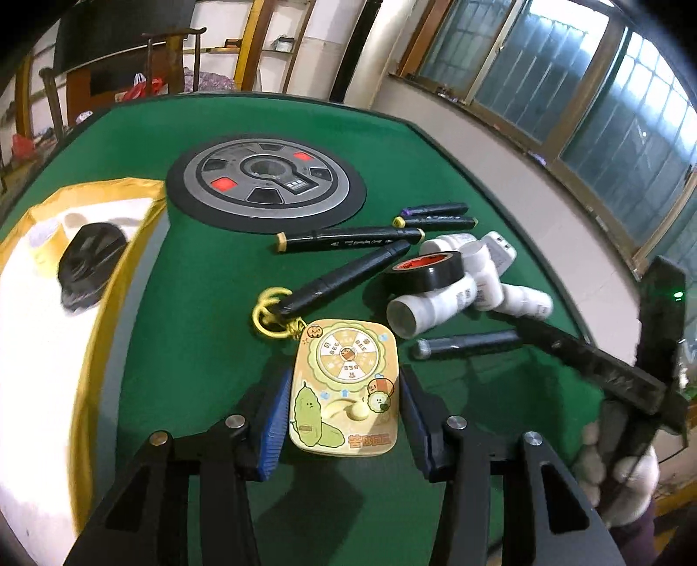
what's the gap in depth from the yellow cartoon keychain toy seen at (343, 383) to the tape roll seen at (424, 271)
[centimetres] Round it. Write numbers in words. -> six centimetres
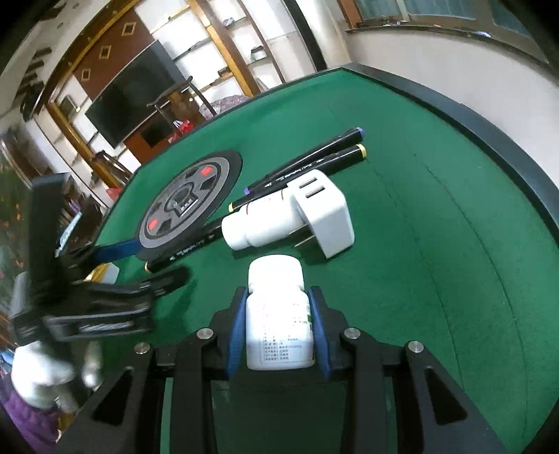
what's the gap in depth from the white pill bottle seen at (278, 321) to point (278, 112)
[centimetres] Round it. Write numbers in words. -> twenty-eight centimetres
